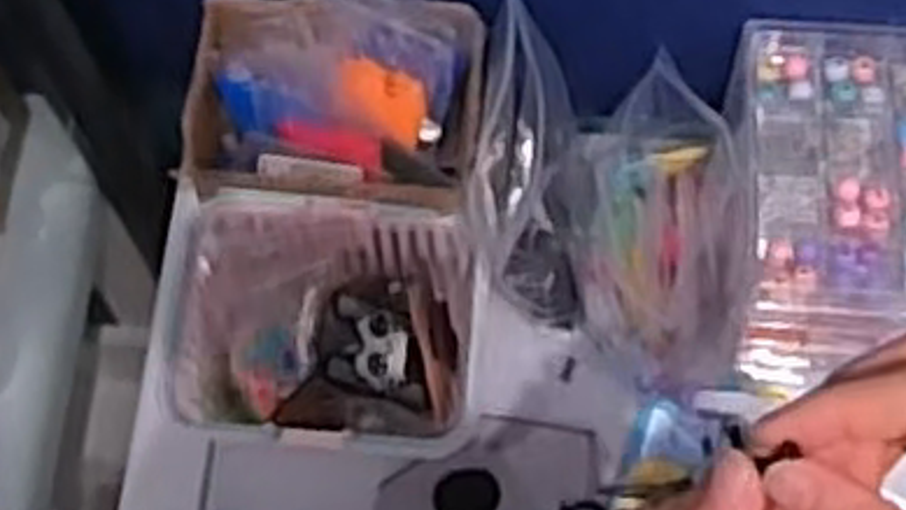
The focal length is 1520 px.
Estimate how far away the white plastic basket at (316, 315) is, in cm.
78.6
